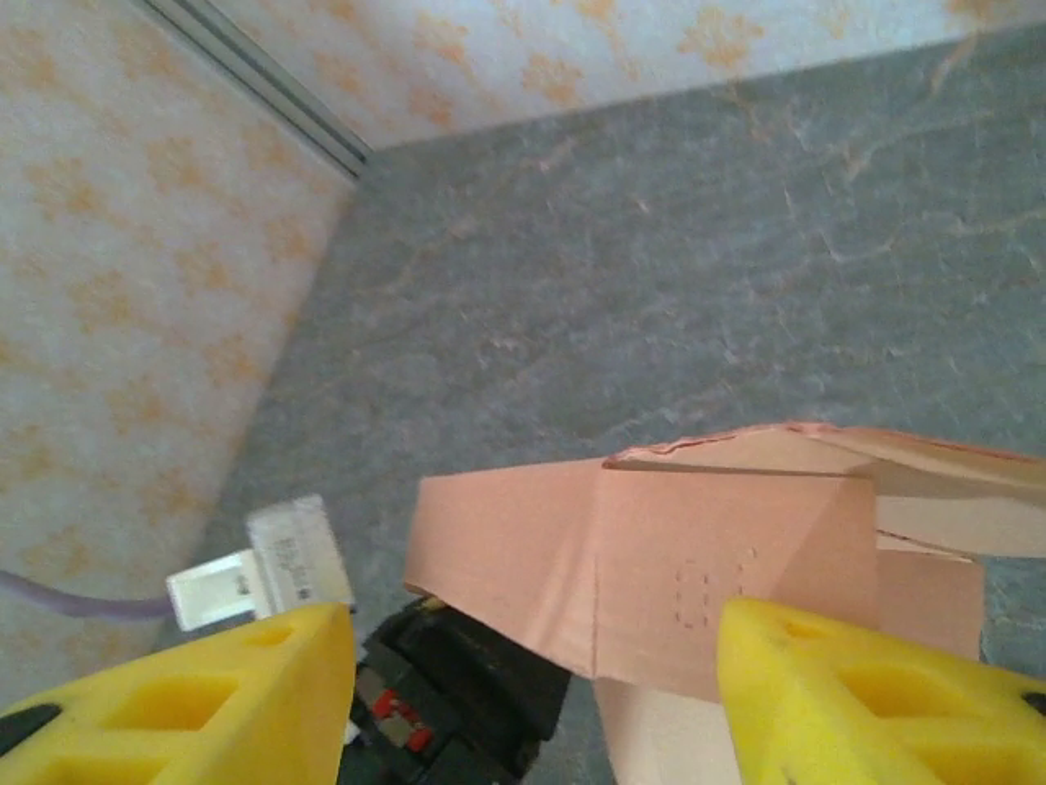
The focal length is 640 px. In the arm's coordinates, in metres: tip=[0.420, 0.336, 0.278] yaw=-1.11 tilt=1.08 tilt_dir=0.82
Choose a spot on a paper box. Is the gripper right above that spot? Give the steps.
Paper box: at (608, 563)
Where the gripper would land: (611, 647)
Error right in the image ≈ 0.003 m
Error up in the image ≈ 0.014 m
Image right, in the arm's axes = (cos(yaw), sin(yaw)) = (cos(-1.11), sin(-1.11)) = (0.445, -0.896)
Image up, in the arm's axes = (-sin(yaw), cos(yaw)) = (0.896, 0.445)
Move = error right × image right + error up × image up = 0.003 × (0.445, -0.896) + 0.014 × (0.896, 0.445) = (0.014, 0.004) m
Goal = tip + move = (0.420, 0.336) + (0.014, 0.004) = (0.434, 0.340) m
Length of the move = √(0.014² + 0.004²) = 0.015 m
Lined up (within 0.02 m)? 0.015 < 0.02, so yes
